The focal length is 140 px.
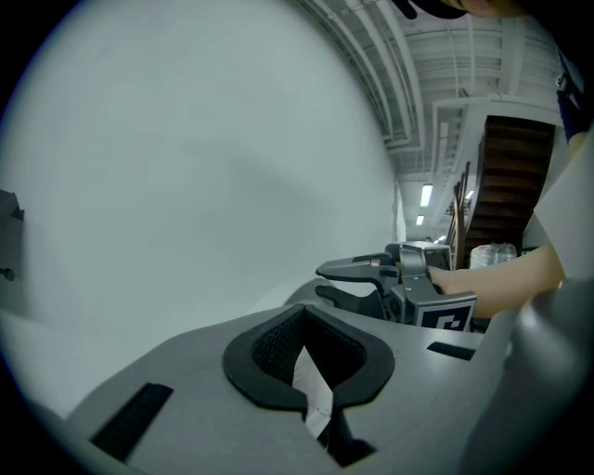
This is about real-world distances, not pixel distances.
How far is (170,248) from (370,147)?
50.28 inches

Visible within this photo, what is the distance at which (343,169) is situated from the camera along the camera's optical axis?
21.77 inches

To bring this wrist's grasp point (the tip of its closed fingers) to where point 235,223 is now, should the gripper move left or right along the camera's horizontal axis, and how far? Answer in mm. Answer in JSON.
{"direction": "left", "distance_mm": 126}

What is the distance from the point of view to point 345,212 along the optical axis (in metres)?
0.58

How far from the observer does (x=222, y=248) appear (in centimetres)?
22.6

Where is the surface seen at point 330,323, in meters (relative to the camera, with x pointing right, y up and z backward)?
(0.019, -0.053, -0.076)

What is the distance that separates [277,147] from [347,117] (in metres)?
0.61

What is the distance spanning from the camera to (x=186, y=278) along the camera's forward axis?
18.1 centimetres

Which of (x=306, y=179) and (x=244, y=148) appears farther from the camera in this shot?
(x=306, y=179)

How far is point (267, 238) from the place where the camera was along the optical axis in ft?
0.97

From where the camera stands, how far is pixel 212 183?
0.667 feet

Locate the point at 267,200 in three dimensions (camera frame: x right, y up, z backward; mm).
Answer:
(-69, 77, -291)

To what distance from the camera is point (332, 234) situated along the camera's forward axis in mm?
505

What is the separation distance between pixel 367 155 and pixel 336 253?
0.76 m

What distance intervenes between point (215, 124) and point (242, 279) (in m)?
0.30

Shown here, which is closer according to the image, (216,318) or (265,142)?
(216,318)

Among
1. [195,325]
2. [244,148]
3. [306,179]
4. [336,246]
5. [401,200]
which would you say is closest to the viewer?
[195,325]

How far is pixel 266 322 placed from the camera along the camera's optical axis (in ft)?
0.25

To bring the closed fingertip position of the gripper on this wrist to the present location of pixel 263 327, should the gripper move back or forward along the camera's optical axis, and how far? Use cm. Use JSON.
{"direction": "back", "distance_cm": 4.0}

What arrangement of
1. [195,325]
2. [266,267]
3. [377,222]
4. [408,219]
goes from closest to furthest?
[195,325] < [266,267] < [377,222] < [408,219]

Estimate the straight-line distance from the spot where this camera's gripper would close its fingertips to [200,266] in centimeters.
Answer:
19.3

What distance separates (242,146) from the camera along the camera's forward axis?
23.3cm

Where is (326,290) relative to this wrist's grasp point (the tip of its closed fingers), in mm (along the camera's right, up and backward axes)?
(31, -28, -90)

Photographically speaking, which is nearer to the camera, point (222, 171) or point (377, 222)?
point (222, 171)

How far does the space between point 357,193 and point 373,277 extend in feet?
2.08

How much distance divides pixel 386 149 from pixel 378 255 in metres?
2.06

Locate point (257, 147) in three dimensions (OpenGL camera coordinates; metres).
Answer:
(-0.088, 0.185, -0.256)
